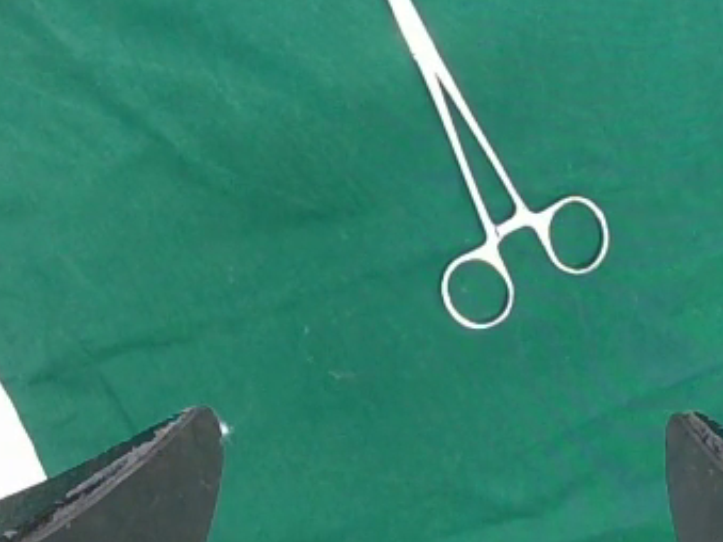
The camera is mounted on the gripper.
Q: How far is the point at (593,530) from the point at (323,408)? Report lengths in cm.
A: ~12.7 centimeters
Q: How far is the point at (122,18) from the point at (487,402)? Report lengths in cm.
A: ~18.9 centimeters
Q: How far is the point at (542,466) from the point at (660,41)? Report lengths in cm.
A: ~17.5 centimeters
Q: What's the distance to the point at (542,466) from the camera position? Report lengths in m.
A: ~0.334 meters
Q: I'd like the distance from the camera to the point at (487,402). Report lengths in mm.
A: ~328 millimeters
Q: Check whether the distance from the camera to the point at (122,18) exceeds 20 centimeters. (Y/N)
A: Y
